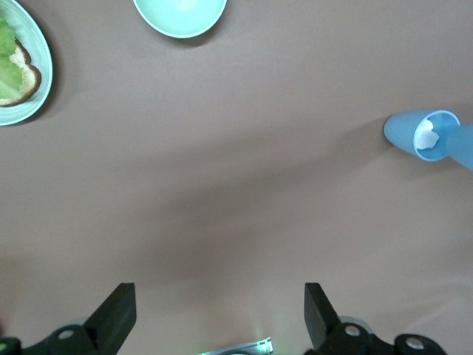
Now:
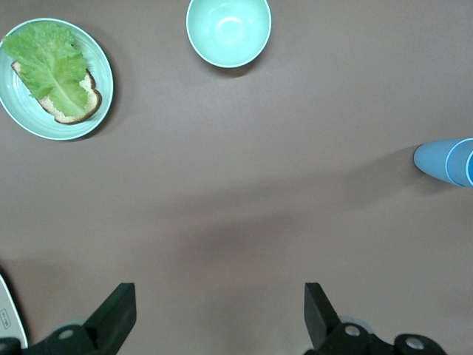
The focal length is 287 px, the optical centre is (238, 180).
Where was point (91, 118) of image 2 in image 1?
[31, 99]
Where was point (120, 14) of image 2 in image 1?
out of view
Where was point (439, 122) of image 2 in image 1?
[409, 91]
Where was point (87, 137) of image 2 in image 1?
[30, 120]
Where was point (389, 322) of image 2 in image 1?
[358, 288]
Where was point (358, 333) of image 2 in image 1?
on the gripper
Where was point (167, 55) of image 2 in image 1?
[113, 22]
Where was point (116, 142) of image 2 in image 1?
[65, 125]
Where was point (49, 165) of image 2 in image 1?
out of view
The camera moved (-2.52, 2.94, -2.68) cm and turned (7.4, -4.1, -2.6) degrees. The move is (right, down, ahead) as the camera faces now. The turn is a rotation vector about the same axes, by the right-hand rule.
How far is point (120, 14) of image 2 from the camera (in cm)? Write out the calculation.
Match in image 1: out of view, so can't triangulate
Depth by eye ≈ 49.6 cm
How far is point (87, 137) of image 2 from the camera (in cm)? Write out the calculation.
Match in image 1: (30, 120)
Lens distortion: small
With the camera's turn undone = (30, 120) rotated by (-7.4, 4.1, 2.6) degrees = (65, 151)
Parallax in x = 65 - 87 = -22 px
Pixels from centre = 65 - 238 = -173 px
Depth = (focal length × move right - pixels from centre × move ahead) / parallax = (287 × (-2.52) - (-173) × (-2.68)) / (-22) = (-723.24 - 463.64) / (-22) = -1186.88 / (-22) = 53.9 cm
